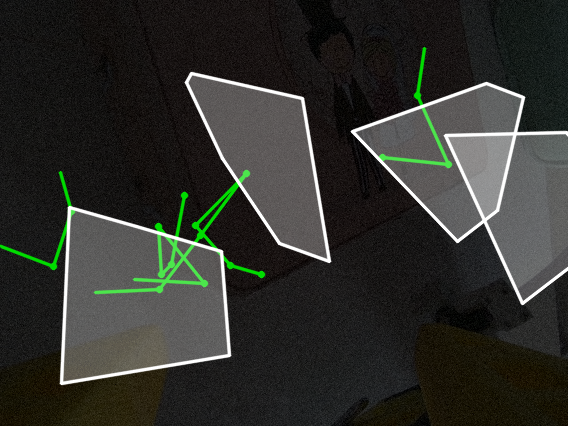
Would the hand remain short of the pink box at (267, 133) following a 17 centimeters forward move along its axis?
No
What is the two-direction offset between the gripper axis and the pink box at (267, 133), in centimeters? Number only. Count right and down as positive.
(-1.0, -3.4)
